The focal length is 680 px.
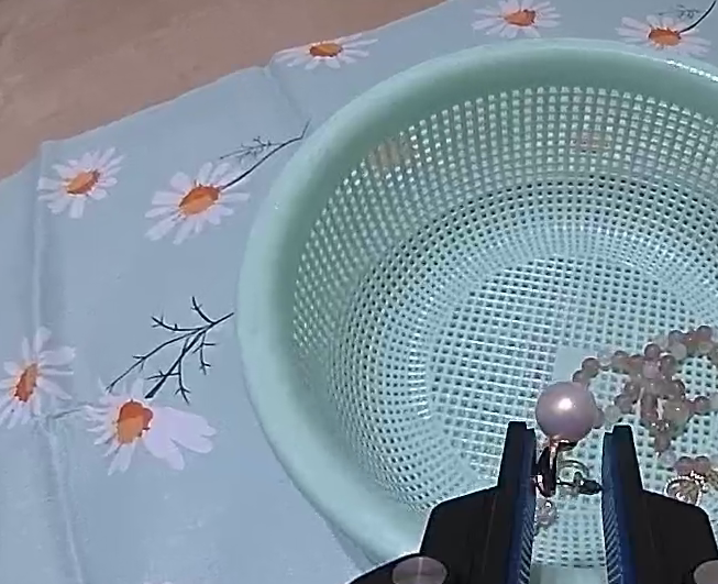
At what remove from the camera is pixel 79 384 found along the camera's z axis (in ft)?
0.938

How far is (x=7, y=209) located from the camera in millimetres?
401

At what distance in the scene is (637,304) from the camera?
0.833ft

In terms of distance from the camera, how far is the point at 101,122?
1.458 ft

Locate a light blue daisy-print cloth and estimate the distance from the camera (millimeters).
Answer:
(17, 354), 311 millimeters

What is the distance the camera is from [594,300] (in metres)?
0.259

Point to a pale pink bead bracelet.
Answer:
[676, 376]

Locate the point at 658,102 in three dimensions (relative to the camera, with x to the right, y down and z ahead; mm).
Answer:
(114, -75, 238)

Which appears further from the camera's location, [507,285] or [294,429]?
[507,285]

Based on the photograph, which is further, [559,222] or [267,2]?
[267,2]

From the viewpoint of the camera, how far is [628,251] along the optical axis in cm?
27.0

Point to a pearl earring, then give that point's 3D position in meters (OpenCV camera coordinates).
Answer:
(569, 412), at (0.039, 0.023, 0.122)

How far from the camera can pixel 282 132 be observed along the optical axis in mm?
376

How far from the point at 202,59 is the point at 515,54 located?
299 millimetres

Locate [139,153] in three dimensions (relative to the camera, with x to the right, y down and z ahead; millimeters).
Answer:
(-140, -82, 400)

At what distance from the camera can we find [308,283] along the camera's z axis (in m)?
0.220

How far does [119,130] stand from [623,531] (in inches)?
16.53

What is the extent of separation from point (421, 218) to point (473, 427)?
88 mm

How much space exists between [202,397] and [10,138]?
0.342 metres

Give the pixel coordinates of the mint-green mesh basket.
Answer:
(302, 178)

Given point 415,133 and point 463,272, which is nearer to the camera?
point 415,133
